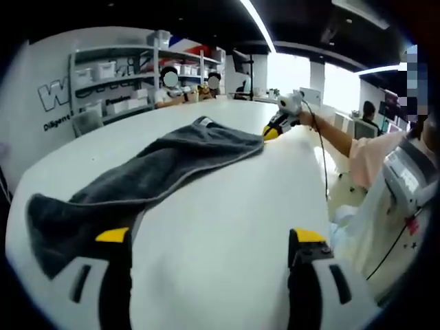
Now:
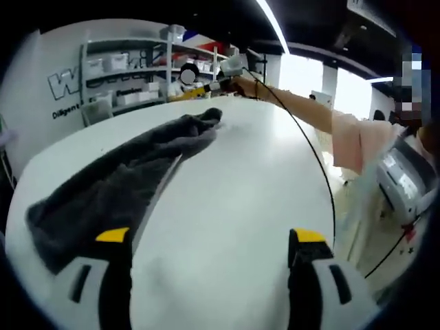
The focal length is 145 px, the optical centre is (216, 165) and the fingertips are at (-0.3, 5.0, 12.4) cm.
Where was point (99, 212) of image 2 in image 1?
[98, 218]
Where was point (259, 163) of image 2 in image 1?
[257, 166]
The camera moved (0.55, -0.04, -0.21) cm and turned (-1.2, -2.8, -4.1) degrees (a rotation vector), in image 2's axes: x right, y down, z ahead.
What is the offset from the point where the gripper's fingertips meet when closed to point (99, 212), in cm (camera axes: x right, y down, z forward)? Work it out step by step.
Match in image 1: (98, 218)
Lens distortion: too large to triangulate
Depth: about 15.8 cm
Right of the camera: about -17.9 cm
Down from the camera: about 7.2 cm
Offset = (right, down, depth) - fingertips = (-17.9, 7.2, 15.8) - (-0.3, 5.0, 12.4) = (-17.6, 2.2, 3.4) cm
Is that point where the fingertips would close? no
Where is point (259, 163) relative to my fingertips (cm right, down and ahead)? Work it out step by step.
Match in image 1: (257, 166)
Lens distortion: small
With the camera's turn undone = (257, 166) rotated by (1.2, 2.8, 4.1) degrees = (265, 166)
Shift in x = 265 - 259 = 6 px, too small to triangulate
Depth: about 32.1 cm
Right of the camera: about 9.9 cm
Down from the camera: about -0.5 cm
Offset = (right, down, depth) - fingertips = (9.9, -0.5, 32.1) - (-0.3, 5.0, 12.4) = (10.2, -5.5, 19.7) cm
Is that point where the fingertips would close? no
